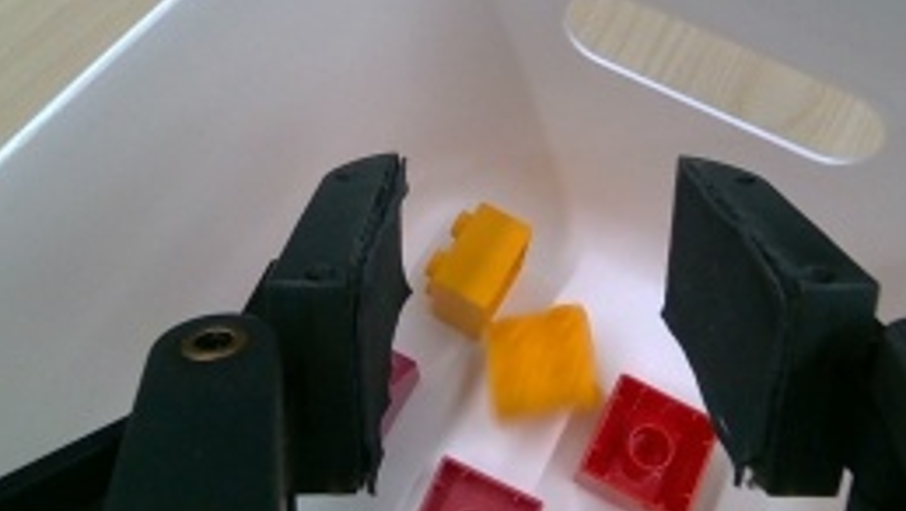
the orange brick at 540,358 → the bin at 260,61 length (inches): 4.9
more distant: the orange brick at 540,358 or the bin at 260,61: orange brick
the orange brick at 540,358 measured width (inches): 1.3
